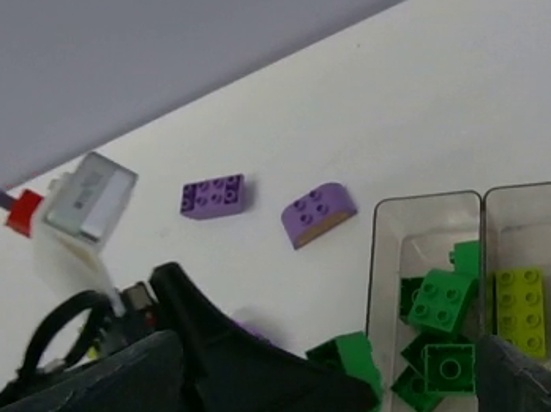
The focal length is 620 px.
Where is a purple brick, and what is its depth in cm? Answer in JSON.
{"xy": [322, 209], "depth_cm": 52.1}
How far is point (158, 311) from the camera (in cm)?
26.4
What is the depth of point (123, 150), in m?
0.663
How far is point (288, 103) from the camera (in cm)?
60.5
